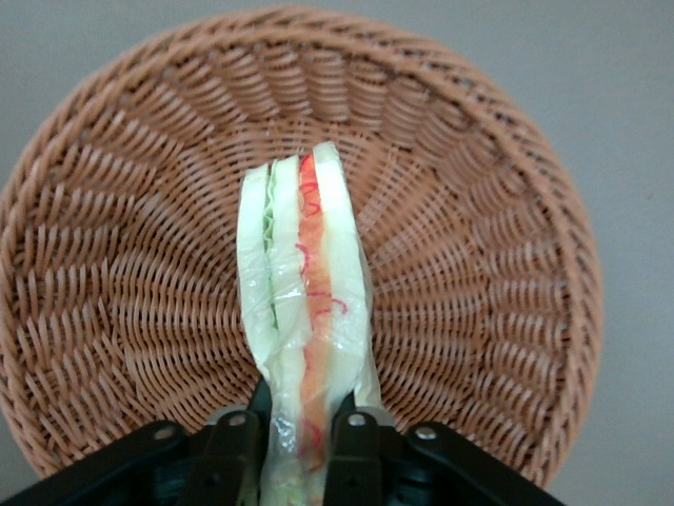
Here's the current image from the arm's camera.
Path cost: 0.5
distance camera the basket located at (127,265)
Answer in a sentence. Measured from the camera, the basket located at (127,265) is 0.232 m away.
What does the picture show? A black gripper holds a wrapped sandwich over a round woven basket.
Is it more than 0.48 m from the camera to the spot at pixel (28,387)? no
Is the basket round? Yes, it is round.
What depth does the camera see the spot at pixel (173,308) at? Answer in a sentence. The distance from the camera to the spot at pixel (173,308) is 0.234 m.
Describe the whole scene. A round, brown woven basket sits on a plain grey surface. In front of it, black gripper jaws hold a sandwich in clear wrapping, with white bread and green and orange-red fillings.
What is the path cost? The path cost is 0.5.
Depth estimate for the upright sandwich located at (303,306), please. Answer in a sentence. The depth at the upright sandwich located at (303,306) is 0.144 m.
